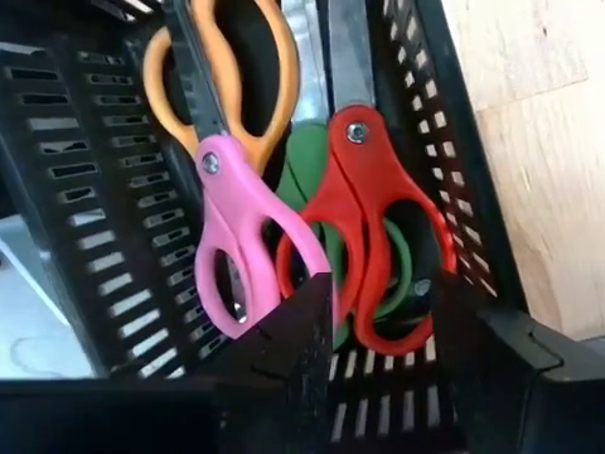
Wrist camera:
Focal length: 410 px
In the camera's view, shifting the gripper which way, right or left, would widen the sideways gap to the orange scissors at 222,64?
right
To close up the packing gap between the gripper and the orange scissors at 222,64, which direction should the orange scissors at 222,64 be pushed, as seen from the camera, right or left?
right
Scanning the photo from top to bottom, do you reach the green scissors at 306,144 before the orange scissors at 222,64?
no
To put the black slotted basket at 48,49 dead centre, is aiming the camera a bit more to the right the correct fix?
no
